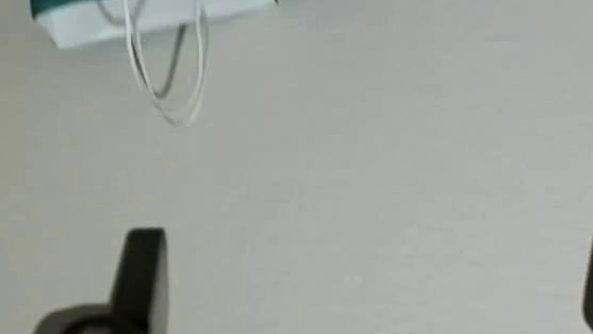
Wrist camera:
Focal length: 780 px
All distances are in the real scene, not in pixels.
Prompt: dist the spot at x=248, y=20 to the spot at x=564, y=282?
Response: In the real scene, the spot at x=248, y=20 and the spot at x=564, y=282 are separated by 31.5 cm, point to point.

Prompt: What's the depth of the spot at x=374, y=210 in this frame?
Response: The estimated depth of the spot at x=374, y=210 from the camera is 61.1 cm.

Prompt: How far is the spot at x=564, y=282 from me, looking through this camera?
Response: The spot at x=564, y=282 lies at roughly 60.4 cm from the camera.

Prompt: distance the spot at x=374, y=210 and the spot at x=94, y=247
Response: distance from the spot at x=374, y=210 to the spot at x=94, y=247 is roughly 22.3 cm

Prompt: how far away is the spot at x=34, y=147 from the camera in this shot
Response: Along the camera's viewing axis, the spot at x=34, y=147 is 61.9 cm out.

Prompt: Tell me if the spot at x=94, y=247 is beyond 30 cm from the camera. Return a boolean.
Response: True

